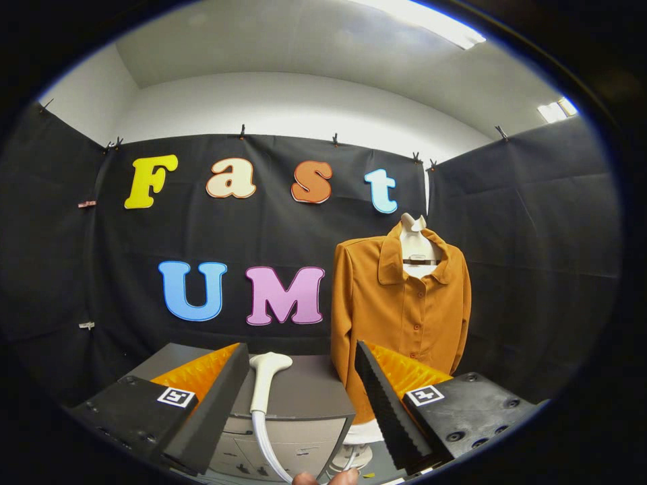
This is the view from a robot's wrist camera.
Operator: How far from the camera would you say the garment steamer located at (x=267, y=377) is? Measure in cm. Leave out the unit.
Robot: 40.9
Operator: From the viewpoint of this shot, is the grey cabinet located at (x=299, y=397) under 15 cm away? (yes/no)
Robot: No
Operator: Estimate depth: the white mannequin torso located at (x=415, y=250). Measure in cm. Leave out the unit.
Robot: 52.6
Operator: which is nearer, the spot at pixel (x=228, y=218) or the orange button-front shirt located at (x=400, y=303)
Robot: orange button-front shirt located at (x=400, y=303)
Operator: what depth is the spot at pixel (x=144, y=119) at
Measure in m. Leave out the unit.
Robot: 0.769
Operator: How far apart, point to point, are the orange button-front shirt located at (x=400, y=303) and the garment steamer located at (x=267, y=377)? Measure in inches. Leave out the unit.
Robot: 14.6
